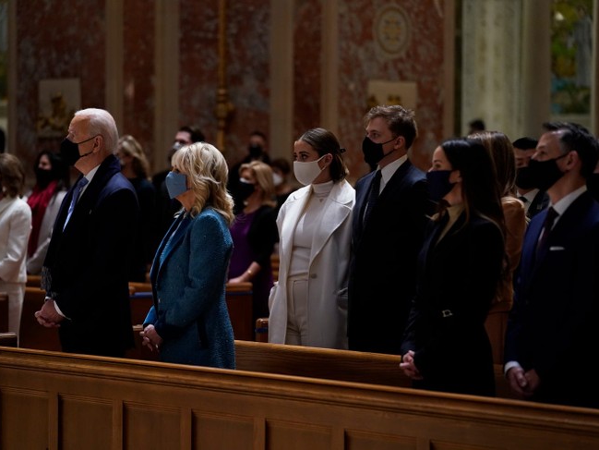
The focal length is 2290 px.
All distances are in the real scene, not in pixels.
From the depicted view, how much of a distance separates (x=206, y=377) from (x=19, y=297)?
6174mm

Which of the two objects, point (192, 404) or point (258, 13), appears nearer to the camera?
point (192, 404)

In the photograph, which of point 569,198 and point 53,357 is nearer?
point 569,198

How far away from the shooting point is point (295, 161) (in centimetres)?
1162

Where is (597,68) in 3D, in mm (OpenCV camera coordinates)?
(2072, -1084, 15911)

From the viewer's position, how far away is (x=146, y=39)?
26027 mm

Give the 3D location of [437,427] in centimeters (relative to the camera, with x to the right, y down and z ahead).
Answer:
(47, 69, 783)

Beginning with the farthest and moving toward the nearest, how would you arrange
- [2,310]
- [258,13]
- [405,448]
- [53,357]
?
1. [258,13]
2. [2,310]
3. [53,357]
4. [405,448]

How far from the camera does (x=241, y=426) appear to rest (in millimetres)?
8812

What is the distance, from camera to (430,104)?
2744 centimetres

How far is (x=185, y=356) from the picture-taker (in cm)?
1004

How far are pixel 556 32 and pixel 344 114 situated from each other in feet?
36.5

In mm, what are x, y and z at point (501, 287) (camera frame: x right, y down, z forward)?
(832, 258, 9416)

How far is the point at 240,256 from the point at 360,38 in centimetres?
1010

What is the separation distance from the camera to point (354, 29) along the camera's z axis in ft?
87.2

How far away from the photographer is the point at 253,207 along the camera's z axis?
55.8 feet

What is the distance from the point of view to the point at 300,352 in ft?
34.8

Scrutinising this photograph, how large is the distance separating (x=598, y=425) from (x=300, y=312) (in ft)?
14.4

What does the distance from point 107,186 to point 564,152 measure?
2797mm

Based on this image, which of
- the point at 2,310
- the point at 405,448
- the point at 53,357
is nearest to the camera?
the point at 405,448

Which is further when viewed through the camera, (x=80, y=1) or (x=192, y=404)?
(x=80, y=1)

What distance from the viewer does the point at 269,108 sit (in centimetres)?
2605

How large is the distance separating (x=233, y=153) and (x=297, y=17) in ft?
5.69
